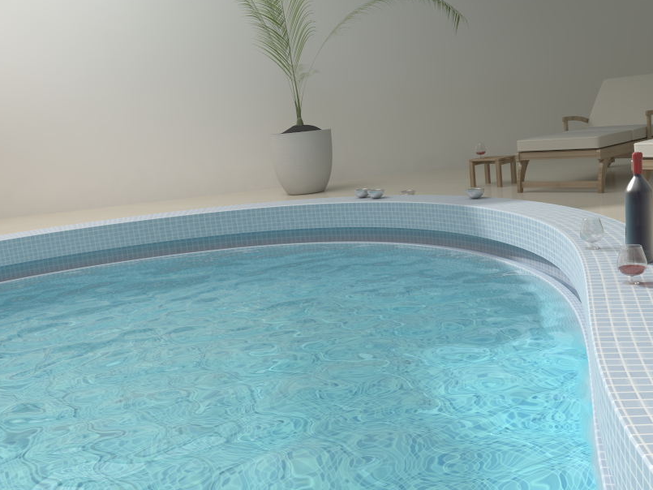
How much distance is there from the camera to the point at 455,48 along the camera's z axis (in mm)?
8512

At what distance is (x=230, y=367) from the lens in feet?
10.3

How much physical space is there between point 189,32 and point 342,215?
11.7 feet

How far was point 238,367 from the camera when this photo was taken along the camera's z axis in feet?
10.3

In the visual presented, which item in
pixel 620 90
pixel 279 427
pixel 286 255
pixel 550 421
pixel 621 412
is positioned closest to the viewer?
pixel 621 412

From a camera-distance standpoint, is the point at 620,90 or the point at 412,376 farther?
the point at 620,90

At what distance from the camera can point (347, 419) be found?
8.14 feet

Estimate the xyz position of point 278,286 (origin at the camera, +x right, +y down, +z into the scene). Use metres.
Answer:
(-0.30, 0.27, 4.58)

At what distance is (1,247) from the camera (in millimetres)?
5669

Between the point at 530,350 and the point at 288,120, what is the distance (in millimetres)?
5924

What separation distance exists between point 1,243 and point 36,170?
274 cm

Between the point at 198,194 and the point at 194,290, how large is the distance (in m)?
3.87

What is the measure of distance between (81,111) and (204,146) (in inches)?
55.4

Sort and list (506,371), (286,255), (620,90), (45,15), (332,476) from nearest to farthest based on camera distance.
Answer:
(332,476) → (506,371) → (286,255) → (620,90) → (45,15)

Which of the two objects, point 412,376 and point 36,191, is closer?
point 412,376

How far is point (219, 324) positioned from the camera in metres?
3.86

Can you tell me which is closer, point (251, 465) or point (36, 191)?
point (251, 465)

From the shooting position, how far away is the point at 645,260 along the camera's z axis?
2.50 metres

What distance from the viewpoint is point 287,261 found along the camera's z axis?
536 centimetres

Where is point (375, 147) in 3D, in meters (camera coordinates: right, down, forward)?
(0.59, -1.17, 8.59)

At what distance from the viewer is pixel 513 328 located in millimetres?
3257

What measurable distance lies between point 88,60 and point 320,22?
264 cm

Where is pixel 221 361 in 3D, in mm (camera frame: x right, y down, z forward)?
(-469, 521, 3241)
